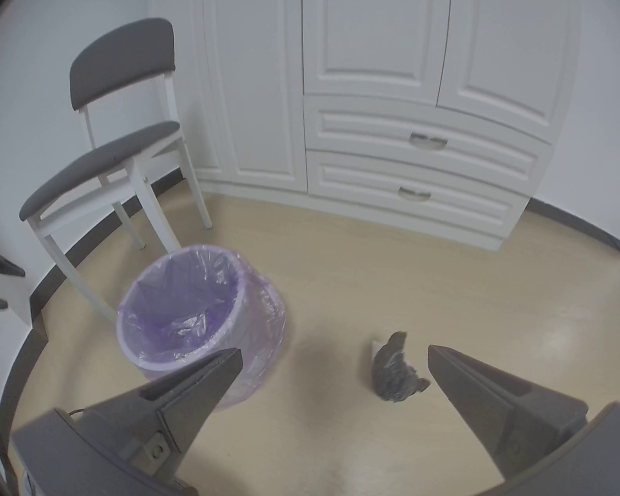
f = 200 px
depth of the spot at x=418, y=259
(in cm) Along the camera's viewing axis, the spot at x=418, y=259 is 62.1 cm out.
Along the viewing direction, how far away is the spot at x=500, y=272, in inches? The z-distance from the camera to the spot at x=500, y=272 is 21.3 in.
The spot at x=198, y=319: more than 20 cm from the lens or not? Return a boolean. true
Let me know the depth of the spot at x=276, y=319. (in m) Along the camera's viewing axis, the spot at x=276, y=319 is 0.340 m out.
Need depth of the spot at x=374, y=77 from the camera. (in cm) The range from the camera to the spot at x=374, y=77 is 44.5 cm.
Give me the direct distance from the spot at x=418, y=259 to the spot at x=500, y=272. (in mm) Measured point to point, the spot at x=418, y=259 and the spot at x=500, y=272 are 332 mm apart.
